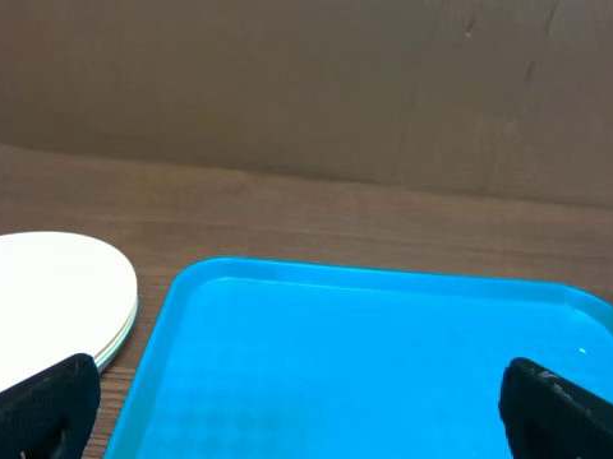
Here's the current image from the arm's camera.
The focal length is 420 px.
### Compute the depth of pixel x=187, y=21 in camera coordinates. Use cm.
It's about 51.7 centimeters away.

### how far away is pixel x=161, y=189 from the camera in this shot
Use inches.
Its depth is about 21.0 inches.

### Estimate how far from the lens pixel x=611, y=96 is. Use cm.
I'd say 55.6 centimeters.

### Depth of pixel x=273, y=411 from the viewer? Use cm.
The camera is 27.0 centimeters from pixel x=273, y=411.

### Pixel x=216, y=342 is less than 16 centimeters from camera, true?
No

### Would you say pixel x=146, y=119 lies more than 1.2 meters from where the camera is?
No

